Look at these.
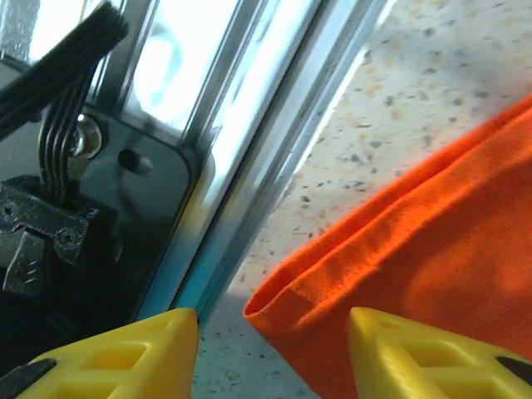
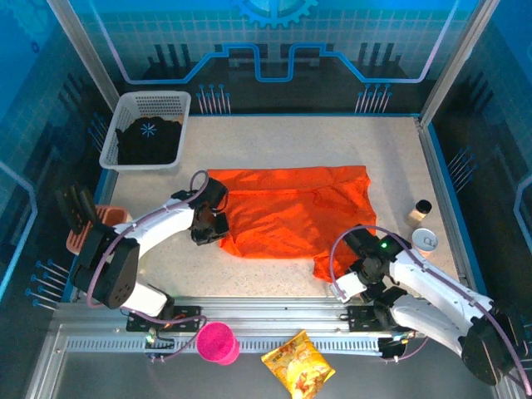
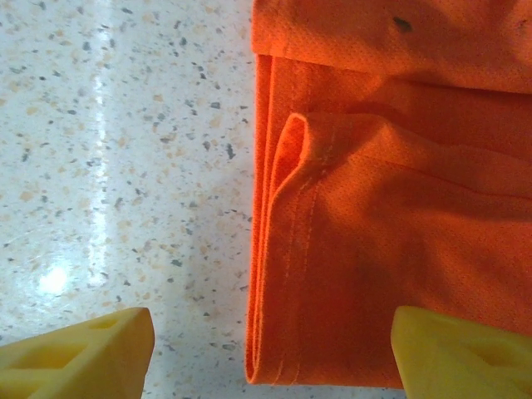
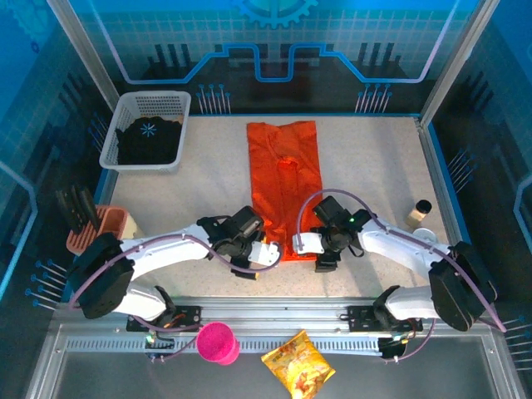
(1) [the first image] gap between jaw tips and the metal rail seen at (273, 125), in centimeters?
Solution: I'd put it at 6.0 centimetres.
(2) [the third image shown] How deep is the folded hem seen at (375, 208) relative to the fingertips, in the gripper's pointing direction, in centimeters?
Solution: 3.9 centimetres forward.
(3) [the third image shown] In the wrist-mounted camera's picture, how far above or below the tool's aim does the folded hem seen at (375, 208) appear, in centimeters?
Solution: It's 1.7 centimetres up.
